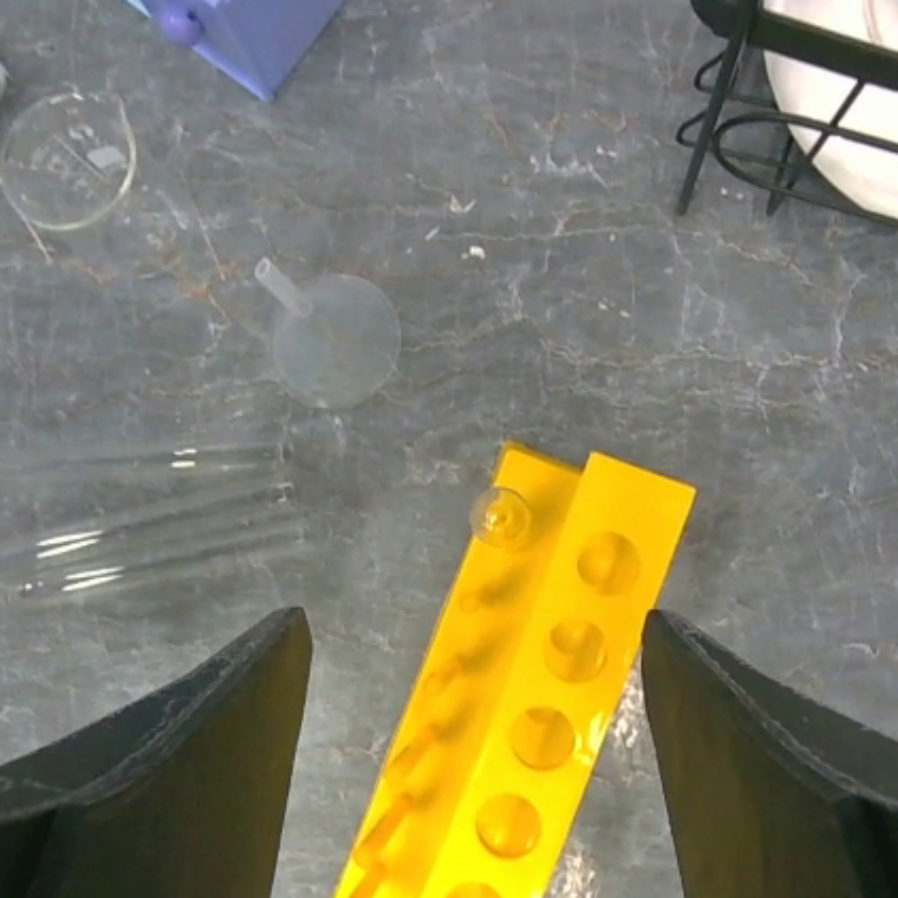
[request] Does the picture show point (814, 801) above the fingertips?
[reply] no
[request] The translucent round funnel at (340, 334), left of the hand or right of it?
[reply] left
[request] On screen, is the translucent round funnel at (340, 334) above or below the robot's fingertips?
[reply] above
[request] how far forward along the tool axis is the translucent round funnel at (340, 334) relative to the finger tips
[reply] ~0.237 m
